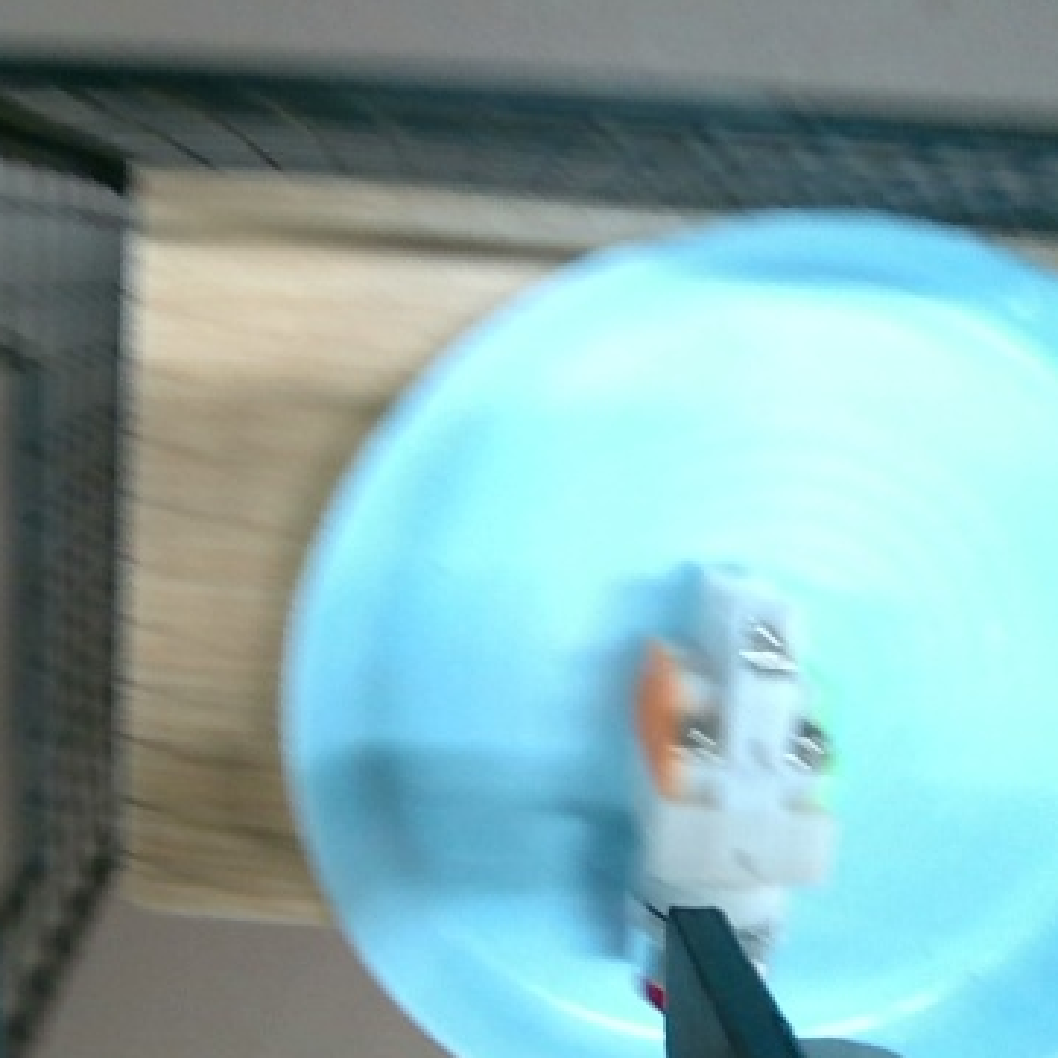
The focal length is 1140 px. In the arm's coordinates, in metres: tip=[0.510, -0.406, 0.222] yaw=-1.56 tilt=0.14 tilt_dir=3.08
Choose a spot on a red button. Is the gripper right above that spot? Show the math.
Red button: pixel (726, 775)
Where the gripper would land: (358, 769)
Gap right in the image ≈ 0.065 m
Gap up in the image ≈ 0.009 m
Image right, in the arm's axes = (cos(yaw), sin(yaw)) = (cos(-1.56), sin(-1.56)) = (0.011, -1.000)
Image up, in the arm's axes = (-sin(yaw), cos(yaw)) = (1.000, 0.011)
Move = gap right × image right + gap up × image up = 0.065 × (0.011, -1.000) + 0.009 × (1.000, 0.011) = (0.010, -0.065) m
Goal = tip + move = (0.510, -0.406) + (0.010, -0.065) = (0.520, -0.471) m
Length of the move = √(0.010² + (-0.065)²) = 0.066 m
Lined up (within 0.02 m)? 0.066 ≥ 0.02, so no
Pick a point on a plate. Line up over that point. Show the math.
Plate: pixel (957, 472)
Where the gripper would land: (358, 769)
Gap right in the image ≈ 0.117 m
Gap up in the image ≈ 0.054 m
Image right, in the arm's axes = (cos(yaw), sin(yaw)) = (cos(-1.56), sin(-1.56)) = (0.011, -1.000)
Image up, in the arm's axes = (-sin(yaw), cos(yaw)) = (1.000, 0.011)
Move = gap right × image right + gap up × image up = 0.117 × (0.011, -1.000) + 0.054 × (1.000, 0.011) = (0.055, -0.116) m
Goal = tip + move = (0.510, -0.406) + (0.055, -0.116) = (0.565, -0.522) m
Length of the move = √(0.055² + (-0.116)²) = 0.128 m
Already lined up (within 0.02 m)? 0.128 ≥ 0.02, so no
